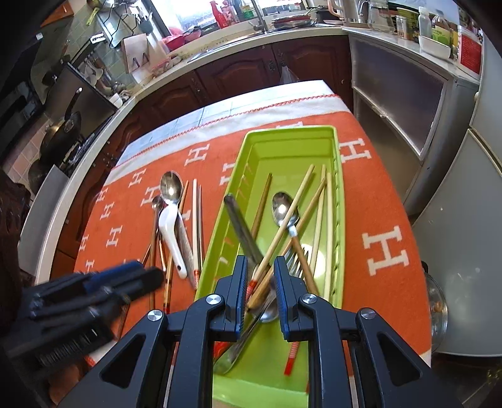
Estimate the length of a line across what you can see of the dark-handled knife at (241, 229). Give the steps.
Physical size: about 7.5 cm
Edges: (226, 194), (257, 264)
Apparent size = sqrt((257 - 226)^2 + (264 - 194)^2) = 77 px
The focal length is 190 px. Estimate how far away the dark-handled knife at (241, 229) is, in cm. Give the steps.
Distance from the camera = focal length * physical size / apparent size = 190 * 7.5 / 77 = 18.5 cm
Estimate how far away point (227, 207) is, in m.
0.185
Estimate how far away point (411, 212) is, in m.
0.657
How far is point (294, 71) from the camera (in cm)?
73.3
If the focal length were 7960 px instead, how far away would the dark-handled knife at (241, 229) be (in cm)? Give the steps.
Distance from the camera = focal length * physical size / apparent size = 7960 * 7.5 / 77 = 775.3 cm
